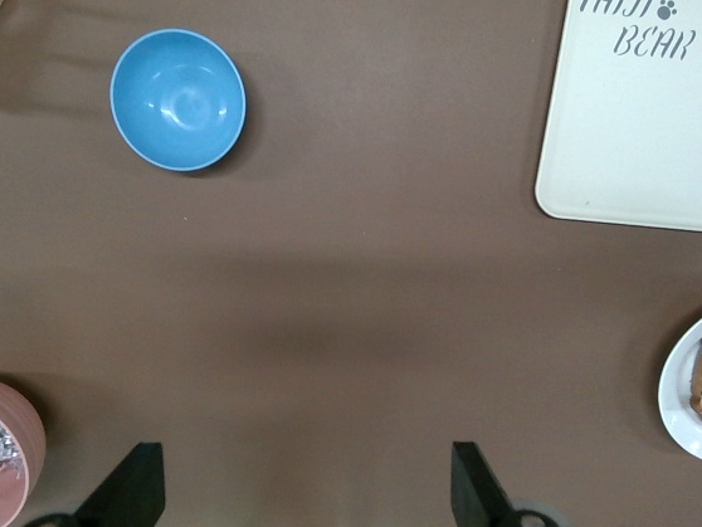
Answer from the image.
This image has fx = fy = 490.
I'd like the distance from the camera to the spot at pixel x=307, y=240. about 57.0cm
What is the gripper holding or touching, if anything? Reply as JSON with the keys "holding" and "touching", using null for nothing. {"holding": null, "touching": null}
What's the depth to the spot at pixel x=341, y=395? about 61.4cm
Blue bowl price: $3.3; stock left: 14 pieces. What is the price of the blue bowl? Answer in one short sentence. The blue bowl costs $3.3.
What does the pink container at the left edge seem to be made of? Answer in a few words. Plastic or ceramic, it seems
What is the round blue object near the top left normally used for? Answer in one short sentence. It is a bowl, normally used for holding or serving food.
